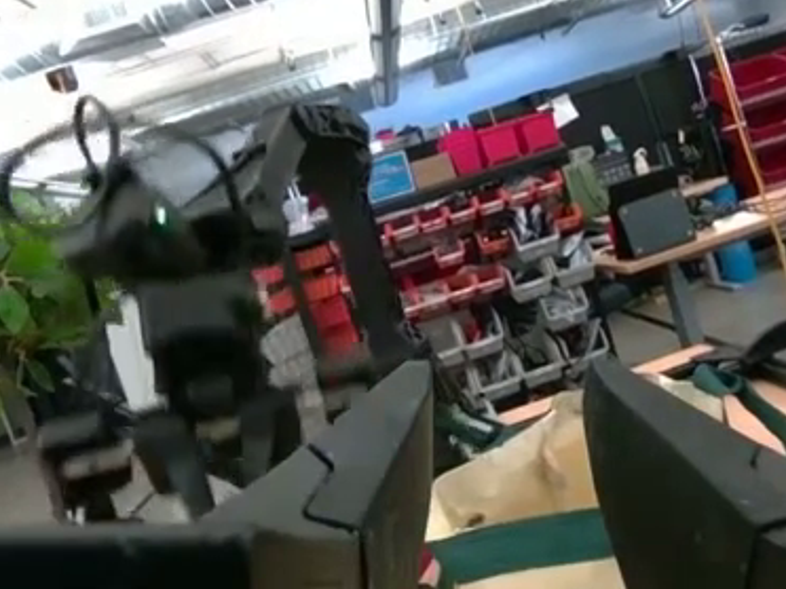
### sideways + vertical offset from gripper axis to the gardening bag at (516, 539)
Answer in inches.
right by 0.9 in, down by 5.7 in

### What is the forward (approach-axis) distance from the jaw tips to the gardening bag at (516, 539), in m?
0.126 m

